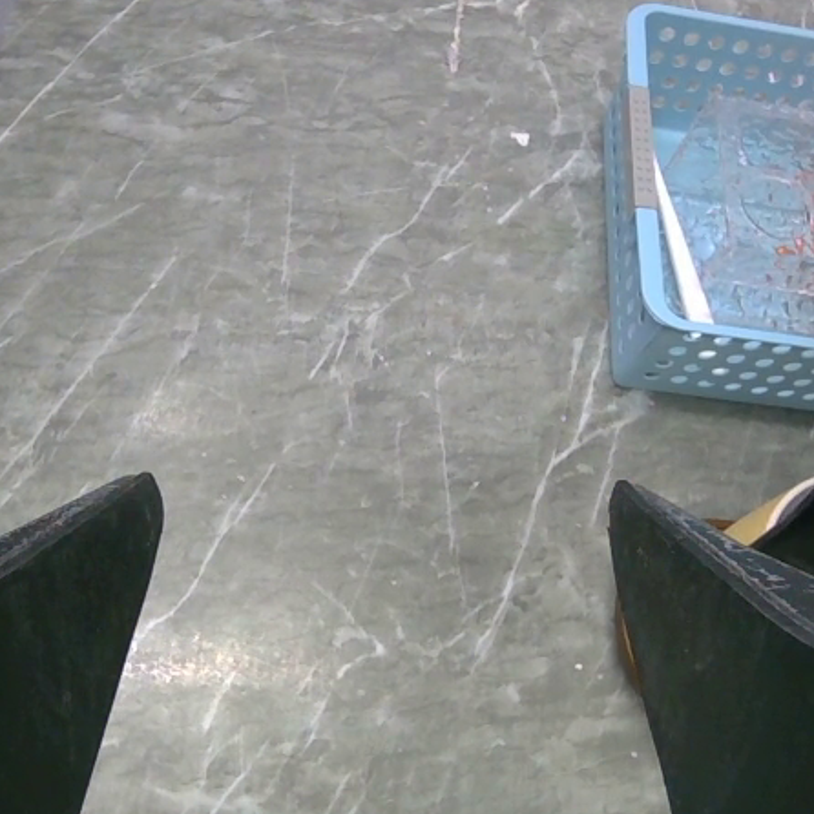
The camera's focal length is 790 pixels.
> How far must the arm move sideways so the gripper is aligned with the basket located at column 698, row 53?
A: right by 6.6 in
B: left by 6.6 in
A
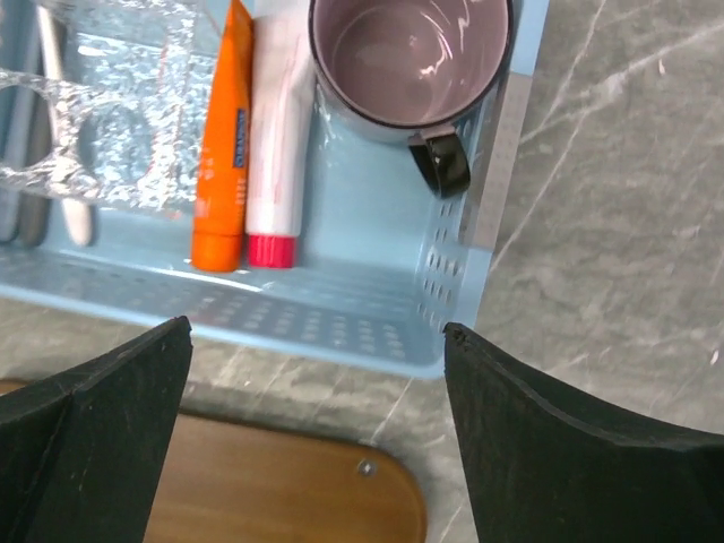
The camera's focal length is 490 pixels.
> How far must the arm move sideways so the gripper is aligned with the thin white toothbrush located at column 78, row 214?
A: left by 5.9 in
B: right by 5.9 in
A
